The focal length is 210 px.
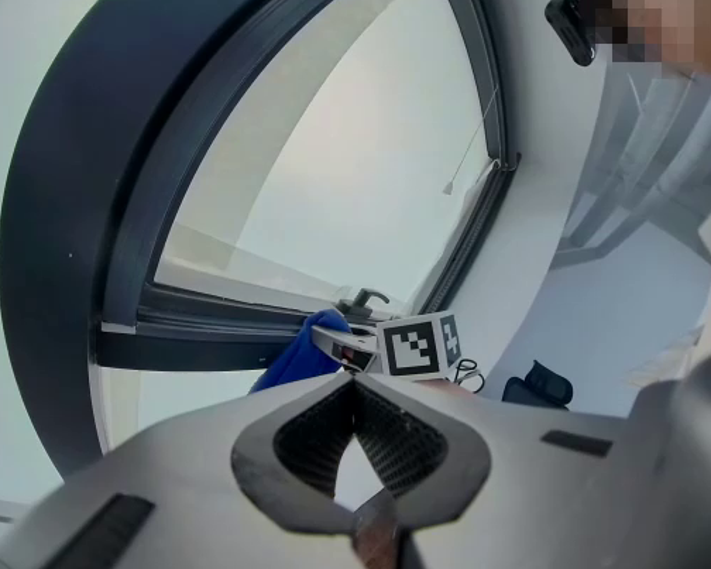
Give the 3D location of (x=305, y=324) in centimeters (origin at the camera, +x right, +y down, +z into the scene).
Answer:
(-7.3, 5.8, 30.7)

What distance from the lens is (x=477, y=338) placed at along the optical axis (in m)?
0.70

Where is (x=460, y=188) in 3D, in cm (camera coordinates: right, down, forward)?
(34.5, -30.8, 61.6)

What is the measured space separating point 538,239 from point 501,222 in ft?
0.50

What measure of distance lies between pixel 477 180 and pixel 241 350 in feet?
2.88

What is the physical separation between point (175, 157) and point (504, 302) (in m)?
0.87

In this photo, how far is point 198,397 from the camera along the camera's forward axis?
1.035 feet

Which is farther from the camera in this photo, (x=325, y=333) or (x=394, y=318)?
(x=394, y=318)

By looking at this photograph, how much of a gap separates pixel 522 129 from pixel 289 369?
1.05m

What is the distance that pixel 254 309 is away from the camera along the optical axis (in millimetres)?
252

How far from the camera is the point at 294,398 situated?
8.4cm

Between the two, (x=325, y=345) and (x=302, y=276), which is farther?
(x=302, y=276)

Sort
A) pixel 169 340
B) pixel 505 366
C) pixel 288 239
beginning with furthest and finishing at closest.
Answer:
pixel 505 366 > pixel 288 239 > pixel 169 340

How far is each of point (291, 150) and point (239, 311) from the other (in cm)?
21.2

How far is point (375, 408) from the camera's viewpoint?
0.291ft

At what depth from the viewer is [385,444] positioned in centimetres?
8.4

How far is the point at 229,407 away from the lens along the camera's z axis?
0.238 ft

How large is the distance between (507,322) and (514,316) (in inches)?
1.22

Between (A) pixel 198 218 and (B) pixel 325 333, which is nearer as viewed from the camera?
(A) pixel 198 218

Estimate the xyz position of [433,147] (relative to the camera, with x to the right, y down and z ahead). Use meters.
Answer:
(0.185, -0.316, 0.425)

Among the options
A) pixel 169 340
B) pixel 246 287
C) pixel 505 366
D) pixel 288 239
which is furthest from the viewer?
pixel 505 366

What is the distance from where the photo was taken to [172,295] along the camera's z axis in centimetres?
17.3

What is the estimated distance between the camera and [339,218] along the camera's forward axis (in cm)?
35.1
